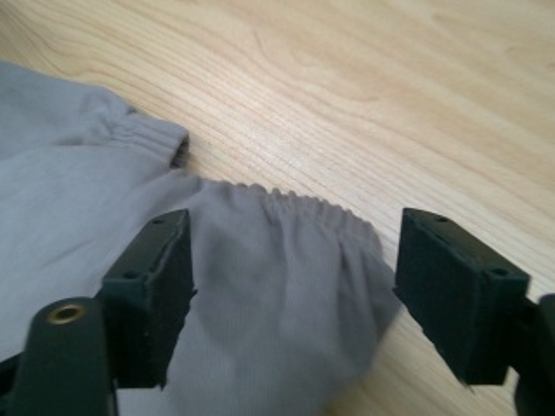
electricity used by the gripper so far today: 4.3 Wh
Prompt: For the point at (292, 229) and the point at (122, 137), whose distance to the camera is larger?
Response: That's the point at (122, 137).

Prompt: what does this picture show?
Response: a grey piece of clothing with gathered elastic edges lying on a light wood-grain surface, with two dark gripper fingers in front of it.

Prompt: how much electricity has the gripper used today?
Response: the gripper has used 4.3 Wh so far today.

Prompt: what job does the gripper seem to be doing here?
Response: handling clothing, maybe folding it

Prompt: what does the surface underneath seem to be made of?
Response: wood, or something wood-look

